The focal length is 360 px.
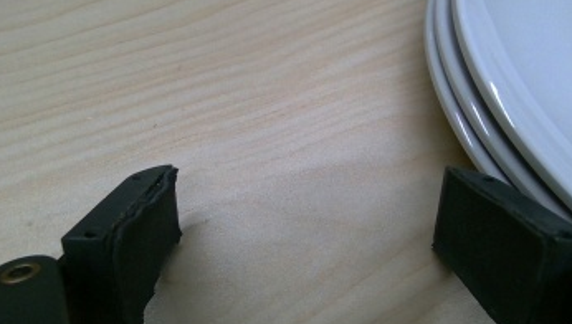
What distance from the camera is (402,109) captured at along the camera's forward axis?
129 mm

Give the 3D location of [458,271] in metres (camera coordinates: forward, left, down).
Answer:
(0.083, -0.040, 0.026)

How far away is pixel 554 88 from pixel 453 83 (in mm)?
50

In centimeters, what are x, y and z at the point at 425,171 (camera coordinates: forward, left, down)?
(11.6, -4.5, 0.3)

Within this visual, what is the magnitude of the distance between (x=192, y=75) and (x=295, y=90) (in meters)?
0.039

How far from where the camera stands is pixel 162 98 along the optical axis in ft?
0.425

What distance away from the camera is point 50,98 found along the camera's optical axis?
129mm

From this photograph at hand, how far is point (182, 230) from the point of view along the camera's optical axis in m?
0.105

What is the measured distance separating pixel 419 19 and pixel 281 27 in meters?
0.058

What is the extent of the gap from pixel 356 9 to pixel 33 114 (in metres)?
0.133

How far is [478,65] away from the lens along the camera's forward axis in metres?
0.101

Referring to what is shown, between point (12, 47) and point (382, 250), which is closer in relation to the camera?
point (382, 250)

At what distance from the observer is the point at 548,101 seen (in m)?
0.124

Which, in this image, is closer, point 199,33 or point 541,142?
point 541,142

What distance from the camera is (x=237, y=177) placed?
11.4cm

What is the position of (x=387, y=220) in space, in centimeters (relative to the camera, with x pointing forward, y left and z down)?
(10.8, -3.0, 1.8)

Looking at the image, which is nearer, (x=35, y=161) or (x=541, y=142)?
(x=541, y=142)

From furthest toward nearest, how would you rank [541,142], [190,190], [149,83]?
[149,83]
[190,190]
[541,142]

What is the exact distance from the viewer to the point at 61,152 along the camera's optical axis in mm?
118

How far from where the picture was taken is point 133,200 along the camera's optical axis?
73 mm

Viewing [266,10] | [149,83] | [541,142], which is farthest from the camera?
[266,10]

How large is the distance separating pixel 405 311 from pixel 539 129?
5.7 centimetres

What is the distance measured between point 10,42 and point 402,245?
6.61 inches
